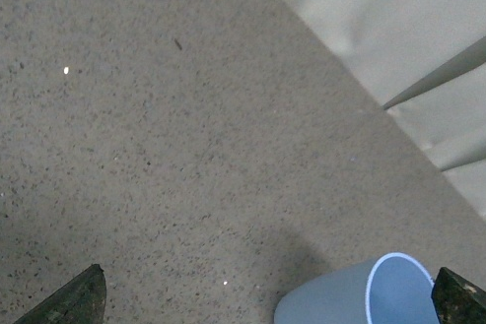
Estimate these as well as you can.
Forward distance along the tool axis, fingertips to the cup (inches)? 3.2
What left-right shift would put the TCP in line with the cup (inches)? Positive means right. 2.6
